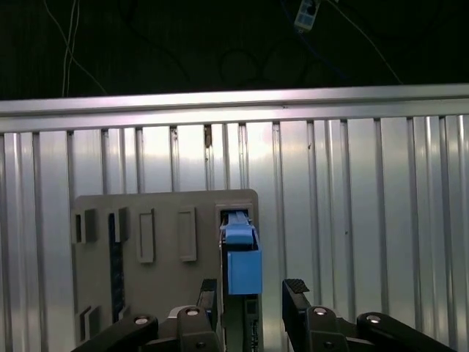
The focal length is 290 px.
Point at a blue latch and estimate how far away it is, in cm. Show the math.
Location: (242, 240)
Endpoints: (227, 254), (261, 251)
Size in pixels = √((261 - 227)² + (254 - 251)²) = 34 px
True size ≈ 2.1 cm
Depth = focal length · true size / size in pixels = 290 · 2.1 / 34 = 17.9 cm
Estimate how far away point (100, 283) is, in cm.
32.7
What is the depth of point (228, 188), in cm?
34.0
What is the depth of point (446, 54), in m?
1.174
